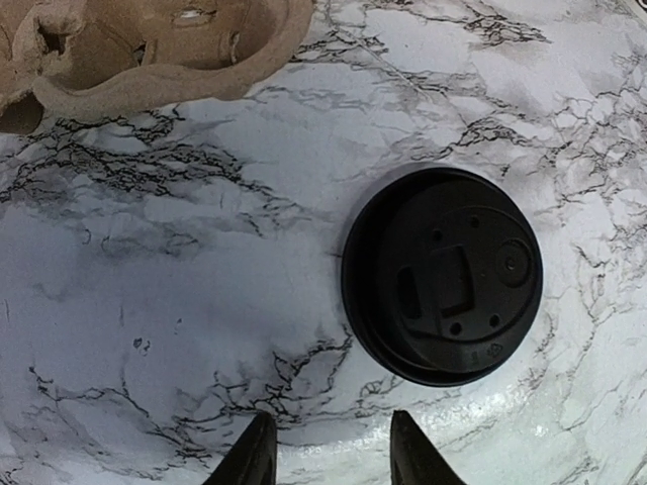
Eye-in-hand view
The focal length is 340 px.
### Copying the photo's arrangement of the brown pulp cup carrier @ [86, 60] and the lid @ [441, 265] onto a shelf, which side would the lid @ [441, 265] occupy, right or left? Answer in JSON.
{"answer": "right"}

### If the photo were a map with north at the top, would the brown pulp cup carrier @ [86, 60] be south of the lid @ [441, 265]? Answer in JSON.
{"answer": "no"}

